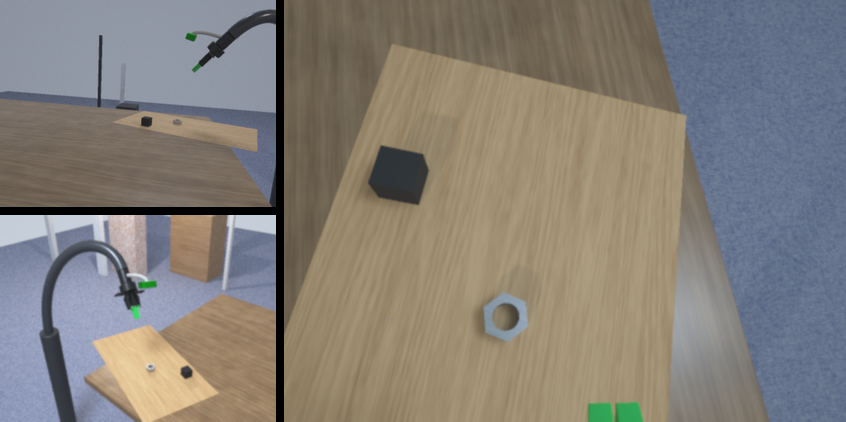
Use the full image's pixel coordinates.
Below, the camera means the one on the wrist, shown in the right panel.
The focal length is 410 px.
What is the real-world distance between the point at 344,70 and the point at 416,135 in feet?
0.297

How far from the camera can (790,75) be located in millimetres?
1381

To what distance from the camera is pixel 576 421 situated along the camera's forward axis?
1.031 ft

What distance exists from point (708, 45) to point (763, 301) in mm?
845

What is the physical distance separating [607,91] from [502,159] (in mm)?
132

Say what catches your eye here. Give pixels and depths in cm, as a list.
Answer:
- cube [399,174]: 31.7 cm
- nut [506,301]: 31.6 cm

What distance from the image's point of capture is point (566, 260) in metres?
0.352

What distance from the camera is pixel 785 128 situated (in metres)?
1.306

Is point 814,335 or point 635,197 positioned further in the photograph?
point 814,335

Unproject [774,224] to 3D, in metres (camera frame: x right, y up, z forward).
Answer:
(0.614, -0.039, 1.187)

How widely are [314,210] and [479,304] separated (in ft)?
0.496

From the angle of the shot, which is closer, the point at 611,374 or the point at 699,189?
the point at 611,374

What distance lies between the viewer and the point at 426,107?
37.4 centimetres

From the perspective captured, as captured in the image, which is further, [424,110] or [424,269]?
[424,110]

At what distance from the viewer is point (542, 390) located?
0.317 m

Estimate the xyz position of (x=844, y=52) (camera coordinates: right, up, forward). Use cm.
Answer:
(101.2, 57.1, 146.0)

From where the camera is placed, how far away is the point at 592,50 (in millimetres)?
427

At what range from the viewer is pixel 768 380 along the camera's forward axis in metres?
1.040
